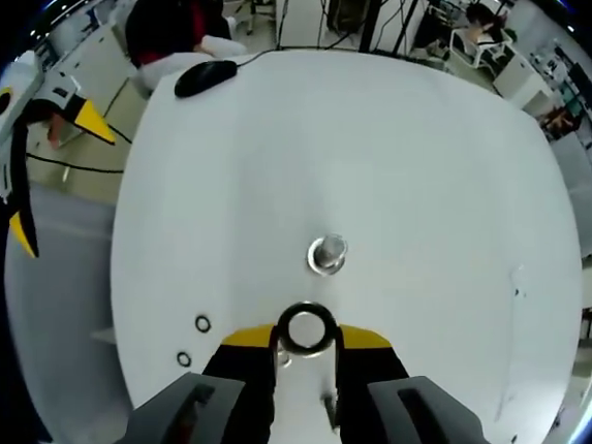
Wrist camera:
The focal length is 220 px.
Would you say the large bolt at (x=326, y=254) or the large washer at (x=306, y=329) is farther from the camera? Use a full sentence.
Of the large bolt at (x=326, y=254) and the large washer at (x=306, y=329), the one farther from the camera is the large washer.
which one is more distant the spot at (x=315, y=186) or the spot at (x=375, y=100)
Use a full sentence.
Of the pair the spot at (x=315, y=186) and the spot at (x=375, y=100), the one farther out is the spot at (x=375, y=100).
distance from the large washer at (x=306, y=329) to the large bolt at (x=326, y=254)? Round it. Use a full sentence.
The direct distance between the large washer at (x=306, y=329) and the large bolt at (x=326, y=254) works out to 9 cm.
